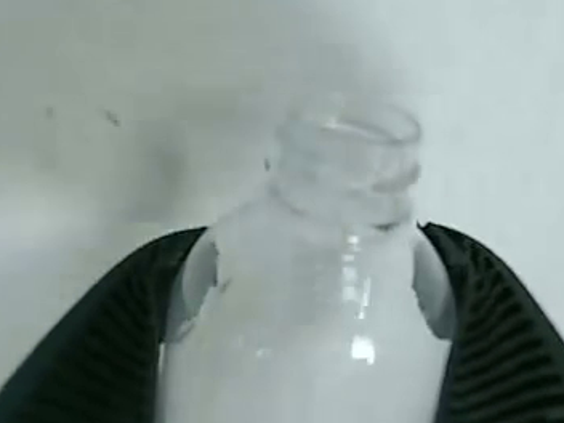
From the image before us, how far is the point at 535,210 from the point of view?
0.480 ft

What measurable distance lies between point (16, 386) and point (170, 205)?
0.050 metres

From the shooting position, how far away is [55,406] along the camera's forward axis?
0.091 metres

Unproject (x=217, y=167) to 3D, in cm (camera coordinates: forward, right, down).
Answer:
(13.2, -1.2, -0.8)

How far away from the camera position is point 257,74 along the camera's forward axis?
12.5 cm

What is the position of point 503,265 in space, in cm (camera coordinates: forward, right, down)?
(11.5, 3.5, 0.9)

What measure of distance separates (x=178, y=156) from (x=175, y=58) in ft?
0.059

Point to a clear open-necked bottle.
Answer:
(308,348)

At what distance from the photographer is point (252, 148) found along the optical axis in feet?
0.431

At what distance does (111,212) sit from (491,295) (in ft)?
0.224

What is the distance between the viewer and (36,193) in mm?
130

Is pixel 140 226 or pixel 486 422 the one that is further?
pixel 140 226

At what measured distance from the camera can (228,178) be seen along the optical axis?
5.26 inches

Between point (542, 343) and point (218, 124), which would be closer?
point (542, 343)

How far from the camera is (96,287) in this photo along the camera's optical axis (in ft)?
0.368

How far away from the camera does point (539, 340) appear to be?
99 mm
